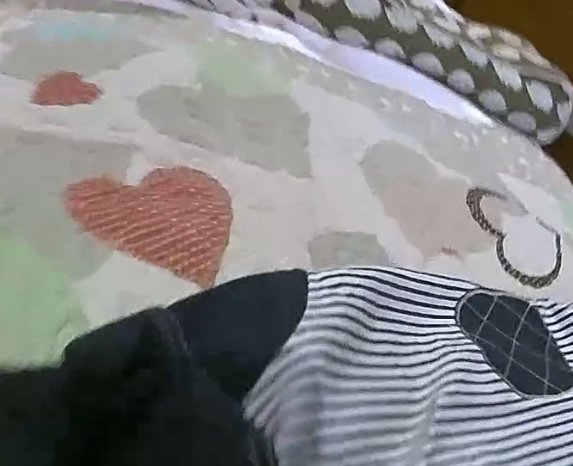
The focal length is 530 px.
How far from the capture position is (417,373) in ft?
0.807

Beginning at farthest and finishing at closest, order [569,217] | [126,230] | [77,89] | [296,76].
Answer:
[569,217] → [296,76] → [77,89] → [126,230]

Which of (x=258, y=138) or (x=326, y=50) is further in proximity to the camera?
(x=326, y=50)

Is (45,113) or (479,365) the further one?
(45,113)

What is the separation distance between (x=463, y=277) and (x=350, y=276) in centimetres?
13.7

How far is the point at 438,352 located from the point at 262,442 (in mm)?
134

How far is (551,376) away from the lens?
0.304 metres

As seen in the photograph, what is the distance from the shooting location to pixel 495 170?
0.532 meters

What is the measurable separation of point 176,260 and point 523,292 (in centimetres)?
27.5

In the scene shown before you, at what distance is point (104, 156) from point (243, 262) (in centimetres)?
10.7

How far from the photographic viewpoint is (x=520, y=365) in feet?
0.973

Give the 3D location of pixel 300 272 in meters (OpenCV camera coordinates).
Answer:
(0.006, 0.018, 0.253)

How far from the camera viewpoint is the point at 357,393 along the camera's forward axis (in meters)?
0.215

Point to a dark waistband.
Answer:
(121, 459)

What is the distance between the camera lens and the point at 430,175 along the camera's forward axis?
0.441 m

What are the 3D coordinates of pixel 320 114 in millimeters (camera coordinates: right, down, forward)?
(31, -98, 434)

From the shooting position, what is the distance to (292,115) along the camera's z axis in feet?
1.352

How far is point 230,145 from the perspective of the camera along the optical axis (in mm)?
353
